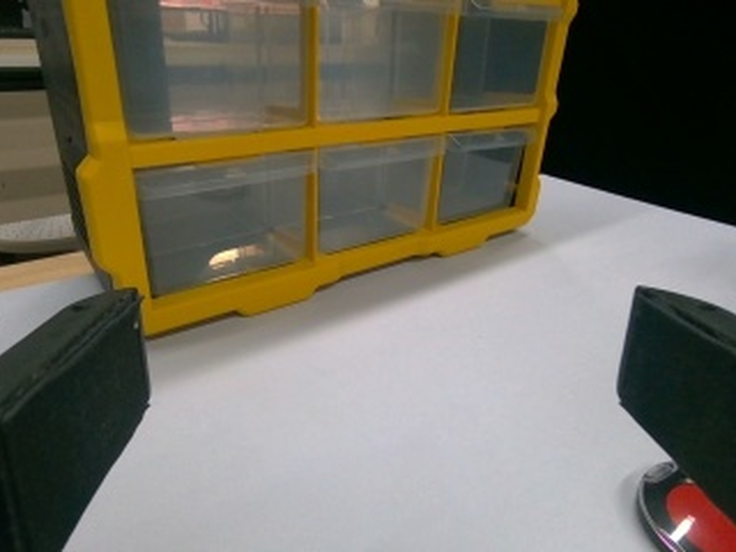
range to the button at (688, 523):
8.1 inches
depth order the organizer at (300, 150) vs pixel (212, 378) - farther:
the organizer at (300, 150)
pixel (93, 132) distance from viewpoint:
9.2 inches
